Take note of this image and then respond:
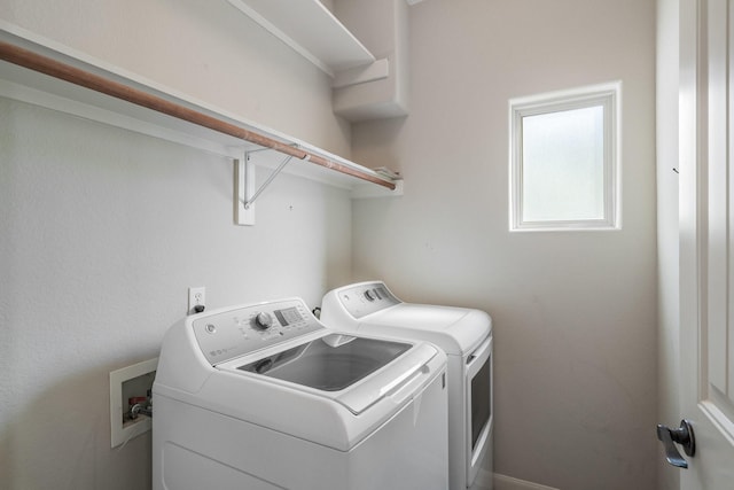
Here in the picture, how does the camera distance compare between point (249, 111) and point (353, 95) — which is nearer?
point (249, 111)

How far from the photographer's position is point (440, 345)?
4.39 ft

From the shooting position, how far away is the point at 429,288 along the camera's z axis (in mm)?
2107

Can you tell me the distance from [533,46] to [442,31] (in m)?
0.56

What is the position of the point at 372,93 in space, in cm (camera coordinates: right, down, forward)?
(3, -91, 204)

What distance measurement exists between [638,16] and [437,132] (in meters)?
1.07

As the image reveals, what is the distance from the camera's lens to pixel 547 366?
1.82 metres

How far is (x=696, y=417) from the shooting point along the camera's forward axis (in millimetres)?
671

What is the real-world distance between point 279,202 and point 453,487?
145 cm

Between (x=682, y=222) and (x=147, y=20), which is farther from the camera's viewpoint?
(x=147, y=20)

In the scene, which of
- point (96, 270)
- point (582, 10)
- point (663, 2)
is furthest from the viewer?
point (582, 10)

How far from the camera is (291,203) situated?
1793mm

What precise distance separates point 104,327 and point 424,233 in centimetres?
163

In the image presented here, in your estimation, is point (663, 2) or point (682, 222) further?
point (663, 2)

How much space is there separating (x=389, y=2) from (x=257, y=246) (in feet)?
5.39

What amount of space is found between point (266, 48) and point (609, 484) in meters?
2.74

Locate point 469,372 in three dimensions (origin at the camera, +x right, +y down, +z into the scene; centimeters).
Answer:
(41, 51, 137)

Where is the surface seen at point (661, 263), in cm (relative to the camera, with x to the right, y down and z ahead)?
(131, 8, 150)

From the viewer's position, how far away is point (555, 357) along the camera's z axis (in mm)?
1805

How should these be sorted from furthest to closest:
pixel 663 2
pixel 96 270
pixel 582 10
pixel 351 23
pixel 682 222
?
pixel 351 23
pixel 582 10
pixel 663 2
pixel 96 270
pixel 682 222

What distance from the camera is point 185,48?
49.7 inches

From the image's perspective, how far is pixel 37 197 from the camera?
0.89m

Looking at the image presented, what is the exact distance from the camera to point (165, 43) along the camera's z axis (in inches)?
47.0
